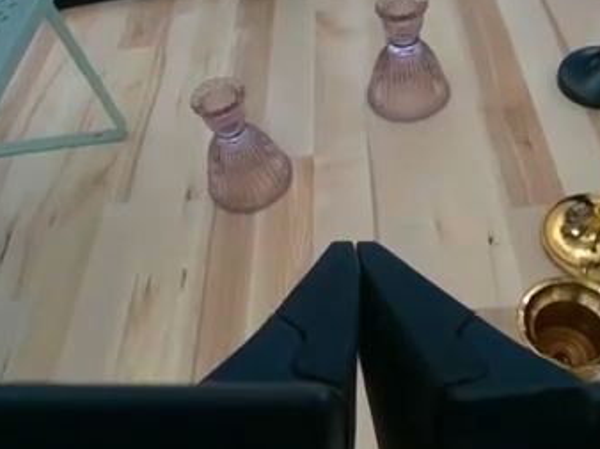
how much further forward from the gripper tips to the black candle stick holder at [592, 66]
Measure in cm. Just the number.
36.4
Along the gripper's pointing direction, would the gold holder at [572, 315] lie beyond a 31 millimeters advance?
yep
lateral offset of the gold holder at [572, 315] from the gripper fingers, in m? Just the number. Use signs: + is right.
0.081
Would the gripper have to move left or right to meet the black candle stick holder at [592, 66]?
right
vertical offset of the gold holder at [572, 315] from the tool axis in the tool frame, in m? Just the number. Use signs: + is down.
0.057
